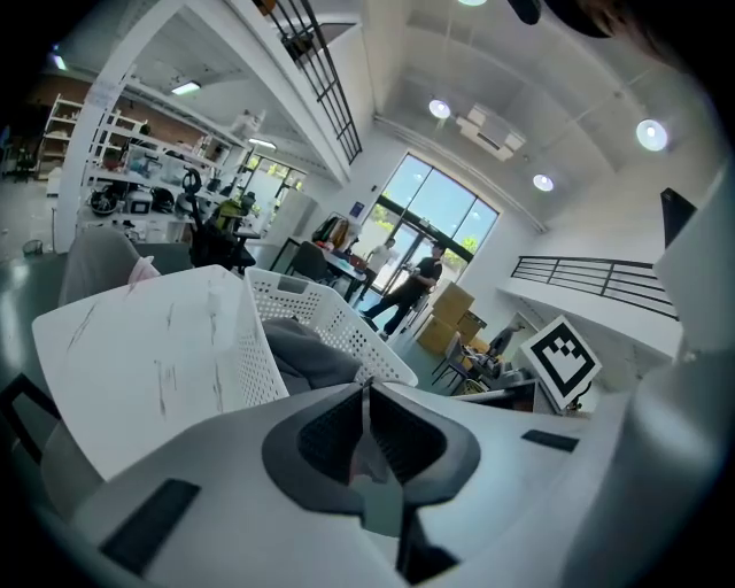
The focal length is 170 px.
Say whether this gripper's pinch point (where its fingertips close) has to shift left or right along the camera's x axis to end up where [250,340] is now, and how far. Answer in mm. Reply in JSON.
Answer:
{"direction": "left", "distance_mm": 199}

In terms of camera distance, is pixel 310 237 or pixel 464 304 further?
pixel 310 237

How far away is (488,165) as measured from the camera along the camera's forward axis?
361.3 centimetres

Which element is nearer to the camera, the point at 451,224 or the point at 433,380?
the point at 433,380

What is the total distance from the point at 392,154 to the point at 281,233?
4.138m

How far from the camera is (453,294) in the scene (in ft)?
11.856

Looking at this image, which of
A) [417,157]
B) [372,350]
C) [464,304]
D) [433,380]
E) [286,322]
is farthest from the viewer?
[417,157]

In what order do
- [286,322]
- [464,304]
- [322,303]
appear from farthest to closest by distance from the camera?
[464,304] > [322,303] > [286,322]

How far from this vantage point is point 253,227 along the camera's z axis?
509.1 centimetres

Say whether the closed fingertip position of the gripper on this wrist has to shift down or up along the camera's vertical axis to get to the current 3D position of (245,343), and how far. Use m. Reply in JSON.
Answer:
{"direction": "down", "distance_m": 0.038}

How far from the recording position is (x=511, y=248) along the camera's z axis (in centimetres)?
454.2

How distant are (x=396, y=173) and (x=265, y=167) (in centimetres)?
463.9

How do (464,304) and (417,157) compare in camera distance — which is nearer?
(464,304)

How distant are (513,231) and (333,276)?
18.964 ft

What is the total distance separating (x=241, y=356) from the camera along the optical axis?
305 millimetres

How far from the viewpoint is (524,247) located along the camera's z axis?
4.465 meters

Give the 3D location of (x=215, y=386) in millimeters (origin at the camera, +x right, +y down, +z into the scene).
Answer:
(-313, 188, 266)

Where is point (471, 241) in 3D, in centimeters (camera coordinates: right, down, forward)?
(321.2, -165.5, 478.0)

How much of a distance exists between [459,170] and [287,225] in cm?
548.3

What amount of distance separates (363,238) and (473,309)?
4080 millimetres

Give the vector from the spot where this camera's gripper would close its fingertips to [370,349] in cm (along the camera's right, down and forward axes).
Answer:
(0.0, 7.5, 29.0)

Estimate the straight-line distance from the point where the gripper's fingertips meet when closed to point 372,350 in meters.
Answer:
0.296

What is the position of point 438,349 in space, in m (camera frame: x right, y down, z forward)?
(1.618, 1.244, 3.716)

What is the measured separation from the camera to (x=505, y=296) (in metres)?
4.813

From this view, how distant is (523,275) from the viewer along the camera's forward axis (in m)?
4.351

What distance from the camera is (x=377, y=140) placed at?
14.090 ft

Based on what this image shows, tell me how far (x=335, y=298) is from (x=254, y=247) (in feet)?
13.370
